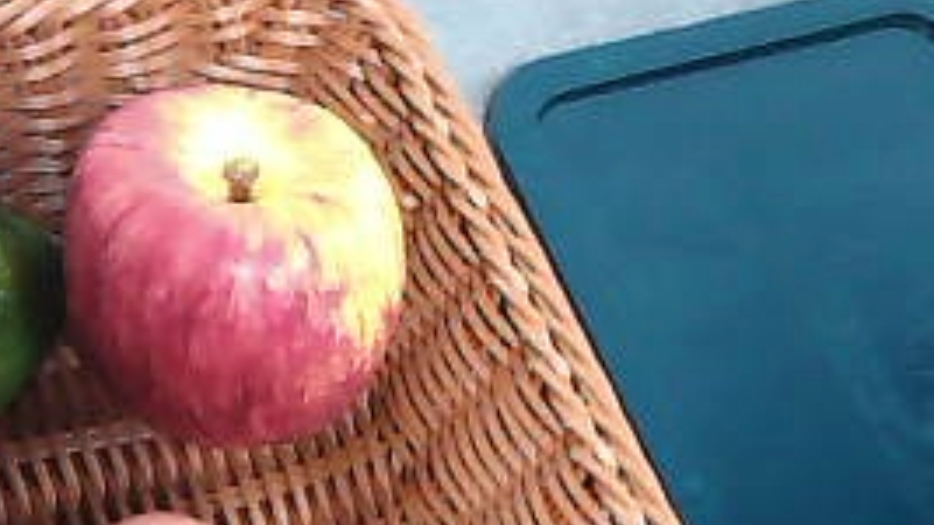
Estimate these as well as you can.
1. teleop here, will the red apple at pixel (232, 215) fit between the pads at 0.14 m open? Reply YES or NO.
YES
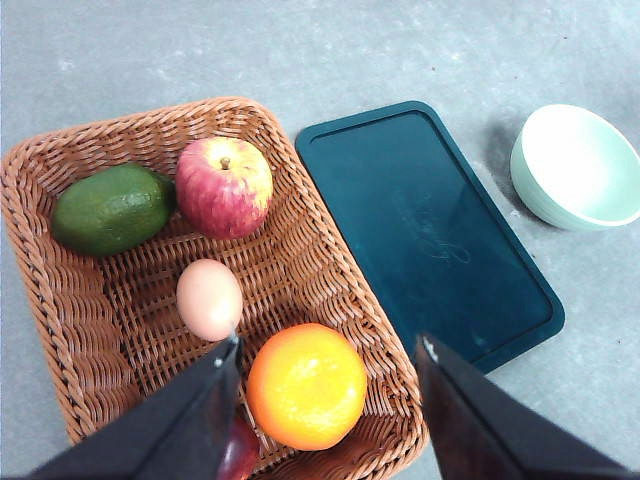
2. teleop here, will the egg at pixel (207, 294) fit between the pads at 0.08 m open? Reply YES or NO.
YES
